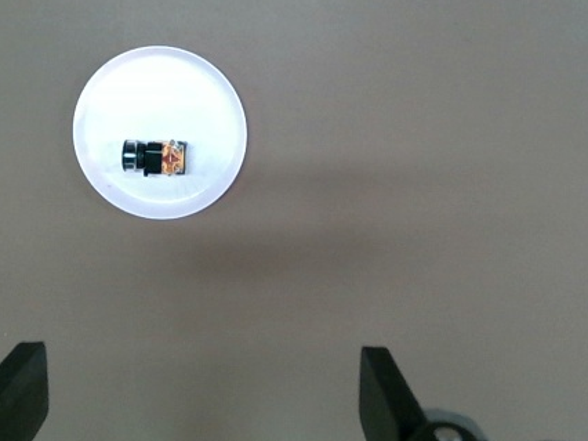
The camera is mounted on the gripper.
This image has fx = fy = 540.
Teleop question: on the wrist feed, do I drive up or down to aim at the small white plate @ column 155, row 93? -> up
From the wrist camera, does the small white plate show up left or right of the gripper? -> left
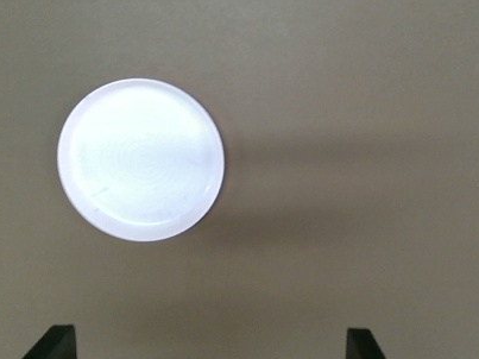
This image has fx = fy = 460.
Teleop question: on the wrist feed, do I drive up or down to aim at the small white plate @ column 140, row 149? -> up
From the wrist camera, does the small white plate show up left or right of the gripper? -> left
